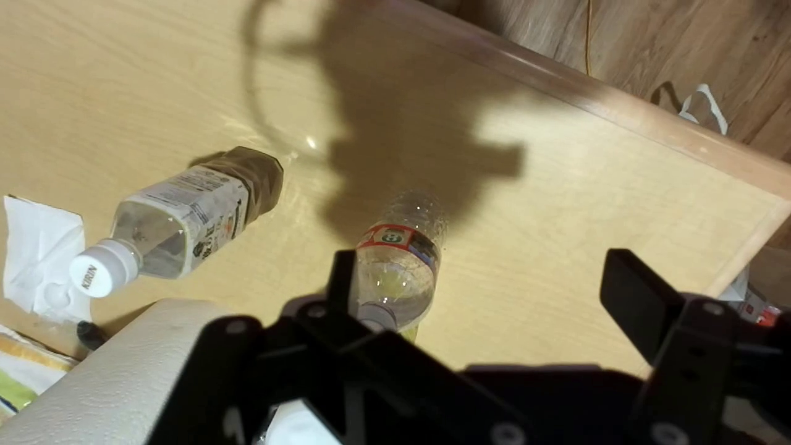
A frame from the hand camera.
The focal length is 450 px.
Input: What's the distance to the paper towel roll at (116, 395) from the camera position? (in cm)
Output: approx. 39.6 cm
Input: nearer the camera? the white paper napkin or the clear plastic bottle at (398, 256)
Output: the clear plastic bottle
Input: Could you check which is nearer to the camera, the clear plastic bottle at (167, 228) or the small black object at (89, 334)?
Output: the clear plastic bottle
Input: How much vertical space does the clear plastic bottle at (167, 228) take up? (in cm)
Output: approx. 21.8 cm
